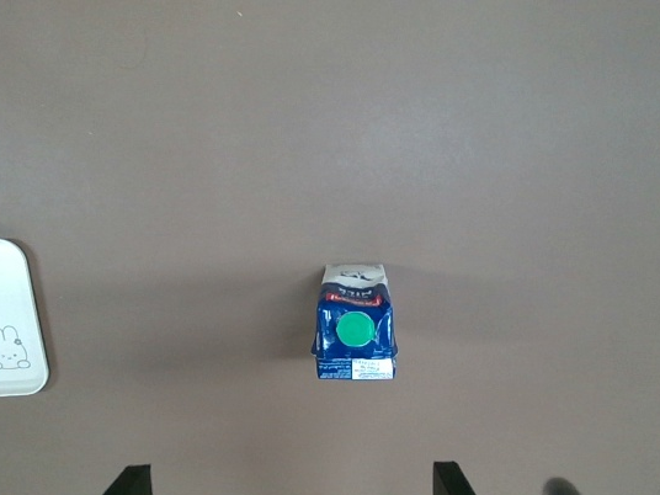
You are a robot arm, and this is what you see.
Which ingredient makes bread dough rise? Yeast
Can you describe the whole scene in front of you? I'm looking at a plain greyish-brown surface with a blue and white carton with a green cap near the middle. At the left edge, part of a white rounded item with a rabbit drawing is in view. The dark tips of my gripper show along the bottom edge.
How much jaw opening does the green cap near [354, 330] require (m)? 0.035
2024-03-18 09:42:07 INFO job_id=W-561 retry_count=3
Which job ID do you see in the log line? The job ID is W-561.
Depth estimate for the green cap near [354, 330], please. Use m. 0.435
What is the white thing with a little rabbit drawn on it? A white tray or lid with rounded corners
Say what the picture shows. A blue and white carton with a green cap sits on a plain greyish-brown surface, with part of a white rabbit-decorated item at the left edge.
